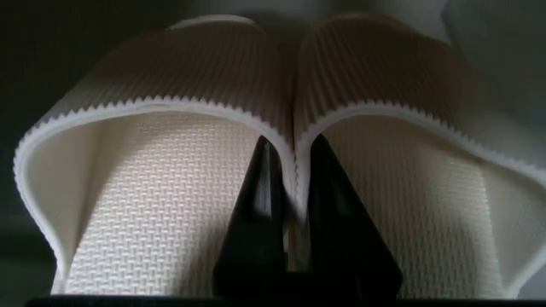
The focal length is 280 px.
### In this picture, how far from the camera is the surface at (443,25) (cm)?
23.8 cm

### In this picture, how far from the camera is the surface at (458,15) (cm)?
22.1 cm

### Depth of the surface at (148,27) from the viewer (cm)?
23.1 cm

